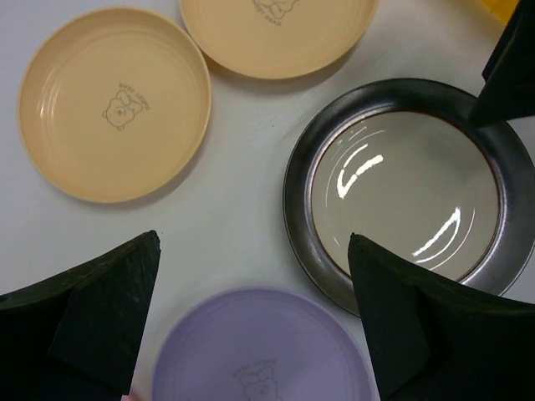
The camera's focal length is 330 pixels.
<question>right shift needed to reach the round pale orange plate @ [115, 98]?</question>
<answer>No.</answer>
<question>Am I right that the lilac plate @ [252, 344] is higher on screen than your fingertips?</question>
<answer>No.</answer>
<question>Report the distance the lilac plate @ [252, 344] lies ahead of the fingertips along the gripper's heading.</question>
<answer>Counting only the direction the gripper points, the lilac plate @ [252, 344] is ahead of the jaw tips by 12 mm.</answer>
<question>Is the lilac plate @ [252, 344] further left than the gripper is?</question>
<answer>Yes.</answer>
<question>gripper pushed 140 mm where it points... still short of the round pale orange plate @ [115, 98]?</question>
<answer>Yes.</answer>
